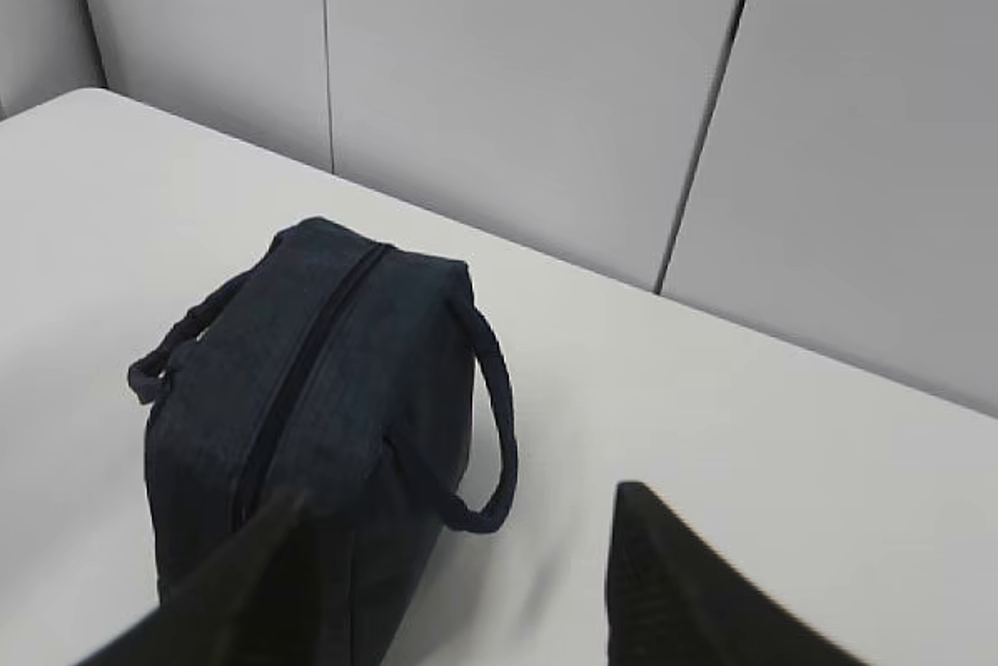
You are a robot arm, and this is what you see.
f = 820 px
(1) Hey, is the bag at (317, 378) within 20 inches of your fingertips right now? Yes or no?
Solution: yes
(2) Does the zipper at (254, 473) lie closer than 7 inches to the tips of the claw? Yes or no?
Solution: no
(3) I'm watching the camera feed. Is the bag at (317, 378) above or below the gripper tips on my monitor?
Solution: above
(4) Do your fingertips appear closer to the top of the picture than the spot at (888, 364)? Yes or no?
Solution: no
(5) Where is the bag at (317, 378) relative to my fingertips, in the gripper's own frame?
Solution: left by 2.5 inches, down by 3.5 inches, forward by 9.9 inches
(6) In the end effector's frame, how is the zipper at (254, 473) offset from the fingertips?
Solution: left by 3.4 inches, down by 4.7 inches, forward by 8.5 inches
